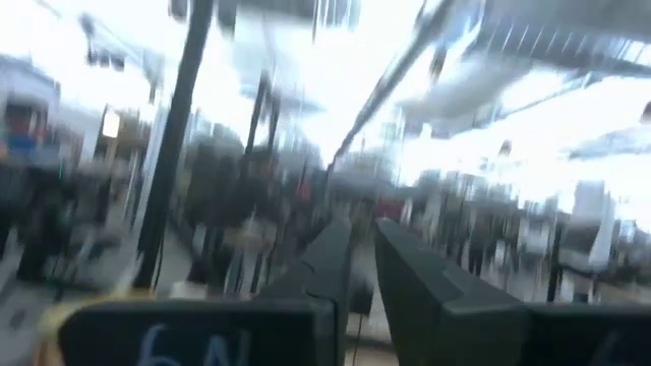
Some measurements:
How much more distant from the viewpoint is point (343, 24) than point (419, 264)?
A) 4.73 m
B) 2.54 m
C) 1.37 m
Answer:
B) 2.54 m
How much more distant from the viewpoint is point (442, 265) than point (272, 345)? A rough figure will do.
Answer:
0.04 m.
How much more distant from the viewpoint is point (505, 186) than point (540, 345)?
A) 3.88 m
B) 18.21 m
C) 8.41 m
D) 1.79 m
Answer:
A) 3.88 m
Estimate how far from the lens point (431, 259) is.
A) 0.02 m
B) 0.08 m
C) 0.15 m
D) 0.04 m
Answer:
B) 0.08 m
